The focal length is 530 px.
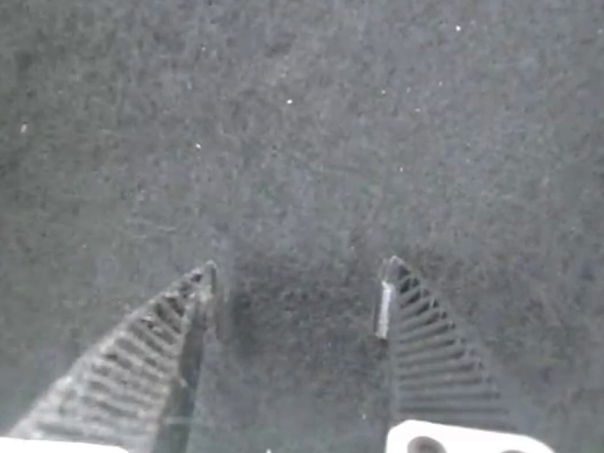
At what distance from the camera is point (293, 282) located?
0.423ft

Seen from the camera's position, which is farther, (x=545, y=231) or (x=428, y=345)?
(x=545, y=231)

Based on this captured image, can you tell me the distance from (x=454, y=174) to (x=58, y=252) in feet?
0.322

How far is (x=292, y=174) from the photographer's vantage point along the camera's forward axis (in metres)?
0.127

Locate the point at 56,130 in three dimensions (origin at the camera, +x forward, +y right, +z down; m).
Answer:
(0.125, -0.060, -0.023)

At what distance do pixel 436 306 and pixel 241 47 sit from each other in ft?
0.243

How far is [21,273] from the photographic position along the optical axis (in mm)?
127

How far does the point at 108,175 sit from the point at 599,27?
0.400ft

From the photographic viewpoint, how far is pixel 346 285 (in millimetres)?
129

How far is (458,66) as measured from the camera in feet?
0.416

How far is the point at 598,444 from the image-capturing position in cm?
13.3

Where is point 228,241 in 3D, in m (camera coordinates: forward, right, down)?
(0.128, -0.018, 0.004)

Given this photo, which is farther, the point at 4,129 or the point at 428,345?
the point at 4,129

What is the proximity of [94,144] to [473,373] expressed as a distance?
0.097m

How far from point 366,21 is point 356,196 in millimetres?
42

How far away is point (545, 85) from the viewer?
0.128 meters

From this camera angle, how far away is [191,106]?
0.412 feet

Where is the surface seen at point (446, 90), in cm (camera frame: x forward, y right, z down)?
(12.7, 3.4, -3.2)

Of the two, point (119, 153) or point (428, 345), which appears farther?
point (119, 153)

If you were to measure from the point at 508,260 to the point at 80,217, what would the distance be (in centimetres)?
10.4

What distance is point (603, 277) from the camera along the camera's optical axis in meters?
0.131
